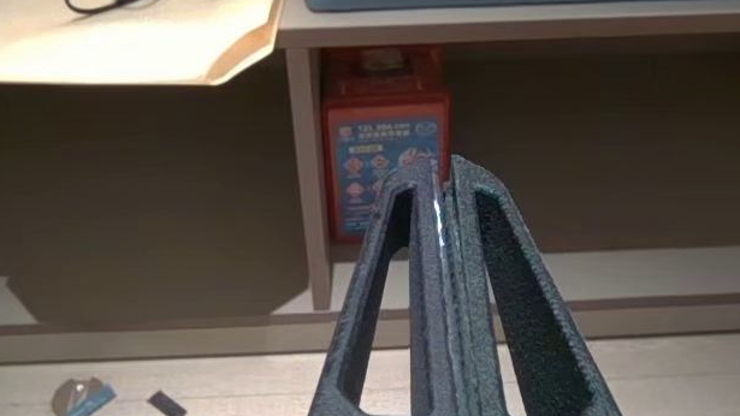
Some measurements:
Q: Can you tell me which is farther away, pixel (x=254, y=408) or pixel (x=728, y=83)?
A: Pixel (x=728, y=83)
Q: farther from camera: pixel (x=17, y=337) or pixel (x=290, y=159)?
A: Pixel (x=290, y=159)
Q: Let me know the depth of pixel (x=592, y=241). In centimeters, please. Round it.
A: About 94 centimeters
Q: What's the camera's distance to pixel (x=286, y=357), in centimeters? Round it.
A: About 92 centimeters
